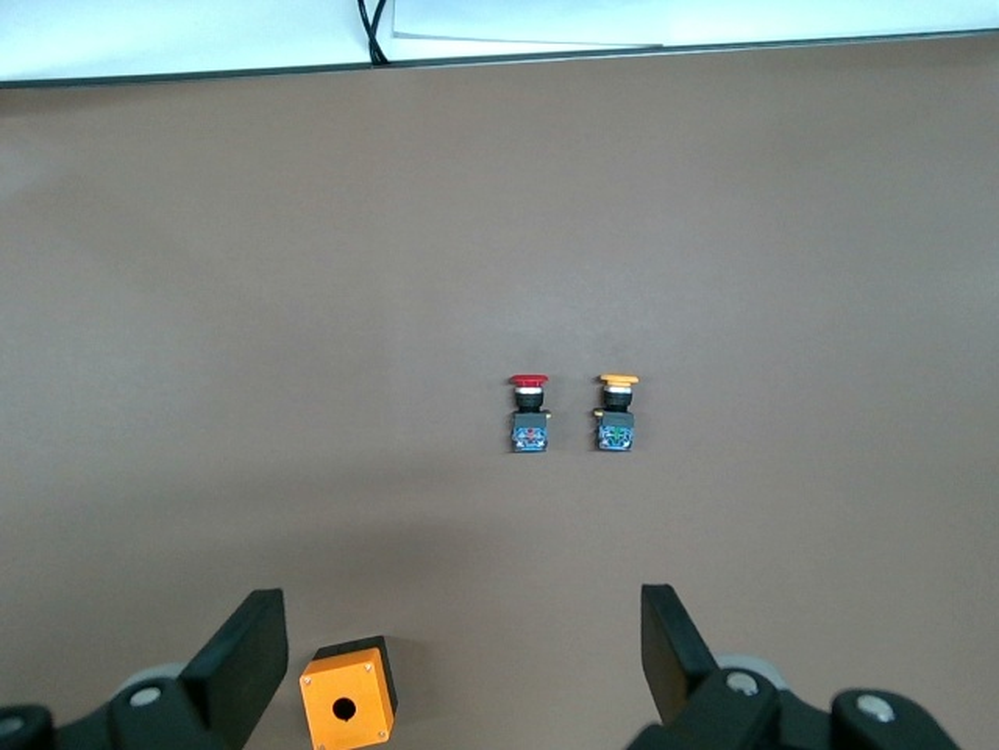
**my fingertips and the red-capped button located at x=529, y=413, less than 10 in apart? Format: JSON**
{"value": false}

